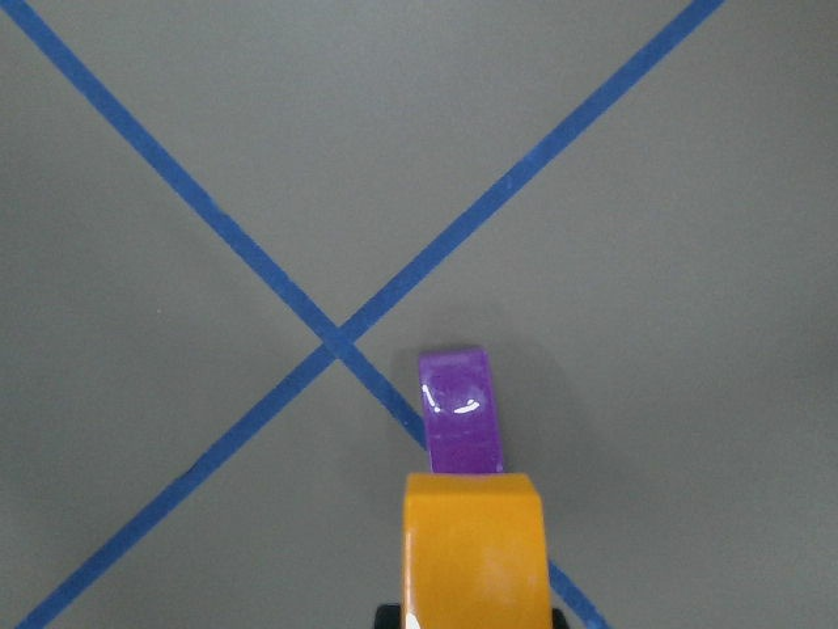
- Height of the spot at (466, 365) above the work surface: 0.9 inches
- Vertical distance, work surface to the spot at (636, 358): 0.0 inches
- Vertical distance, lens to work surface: 11.1 inches
